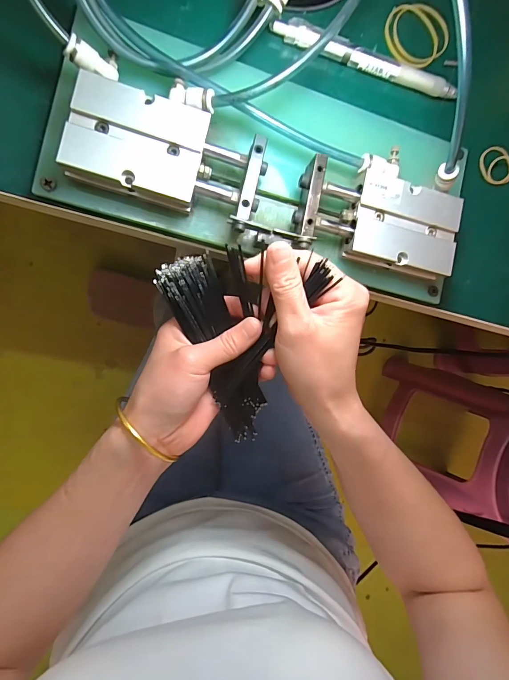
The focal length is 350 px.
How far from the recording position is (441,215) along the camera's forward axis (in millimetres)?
235

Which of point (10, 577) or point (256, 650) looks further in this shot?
point (10, 577)

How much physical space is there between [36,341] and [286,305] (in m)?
0.921

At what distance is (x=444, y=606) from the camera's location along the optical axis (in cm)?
24.9

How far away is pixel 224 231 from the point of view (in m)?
0.226

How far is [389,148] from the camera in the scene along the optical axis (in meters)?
0.238

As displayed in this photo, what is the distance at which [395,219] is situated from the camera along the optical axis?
0.231m

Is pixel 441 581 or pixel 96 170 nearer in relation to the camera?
pixel 96 170

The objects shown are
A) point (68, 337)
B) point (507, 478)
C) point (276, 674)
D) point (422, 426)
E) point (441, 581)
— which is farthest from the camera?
point (422, 426)

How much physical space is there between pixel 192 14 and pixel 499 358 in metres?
1.073

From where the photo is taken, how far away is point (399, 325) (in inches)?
41.71

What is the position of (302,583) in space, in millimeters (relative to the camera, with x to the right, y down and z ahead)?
(44, 224, 321)

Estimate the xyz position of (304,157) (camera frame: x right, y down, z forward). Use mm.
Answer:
(34, -122, 233)

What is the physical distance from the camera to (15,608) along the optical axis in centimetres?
22.5

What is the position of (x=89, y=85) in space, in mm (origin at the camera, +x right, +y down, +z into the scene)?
(-92, -141, 193)

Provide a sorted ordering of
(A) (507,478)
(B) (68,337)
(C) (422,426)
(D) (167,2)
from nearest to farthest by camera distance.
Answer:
(D) (167,2) < (A) (507,478) < (B) (68,337) < (C) (422,426)

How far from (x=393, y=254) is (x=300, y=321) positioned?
85 mm

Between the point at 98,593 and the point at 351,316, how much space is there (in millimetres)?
338

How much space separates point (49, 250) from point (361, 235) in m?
0.888

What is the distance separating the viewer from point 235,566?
315mm

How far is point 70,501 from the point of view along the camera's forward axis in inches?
9.01

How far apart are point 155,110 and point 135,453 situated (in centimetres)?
20.7

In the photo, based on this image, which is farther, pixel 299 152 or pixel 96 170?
pixel 299 152
